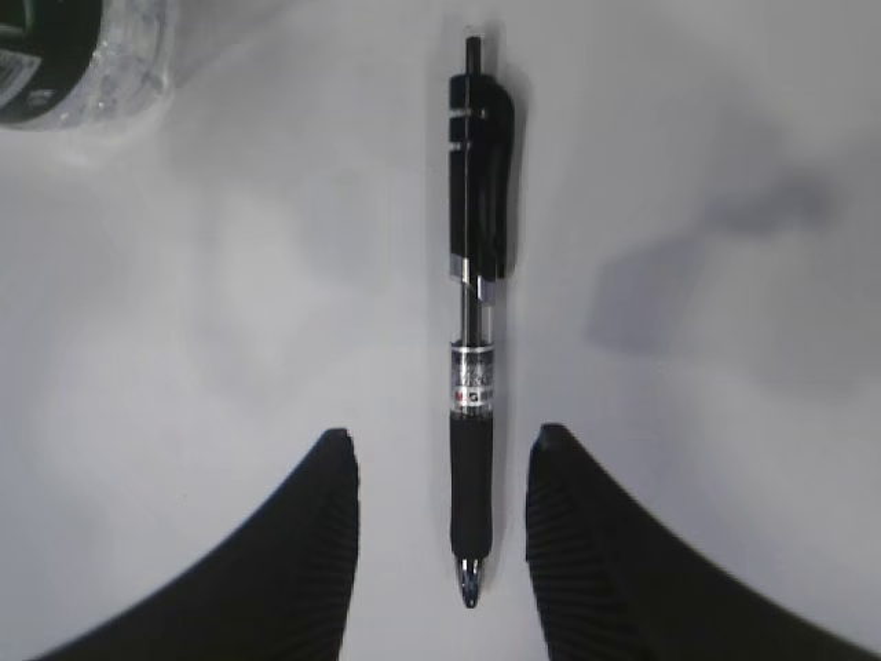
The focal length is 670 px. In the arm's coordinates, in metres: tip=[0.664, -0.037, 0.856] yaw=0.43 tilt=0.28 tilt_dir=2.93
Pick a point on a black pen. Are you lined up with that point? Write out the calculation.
Black pen: pixel (472, 346)
Where the gripper would land: (481, 349)
Gap right in the picture ≈ -0.003 m
Gap up in the picture ≈ 0.001 m
Picture right, in the arm's axes = (cos(yaw), sin(yaw)) = (cos(0.43), sin(0.43)) = (0.909, 0.417)
Picture up, in the arm's axes = (-sin(yaw), cos(yaw)) = (-0.417, 0.909)
Move = gap right × picture right + gap up × picture up = -0.003 × (0.909, 0.417) + 0.001 × (-0.417, 0.909) = (-0.003, 0.000) m
Target = tip + move = (0.664, -0.037) + (-0.003, 0.000) = (0.661, -0.037) m
Length of the move = √((-0.003)² + 0.000²) = 0.003 m
Lined up (within 0.02 m)? 0.003 < 0.02, so yes
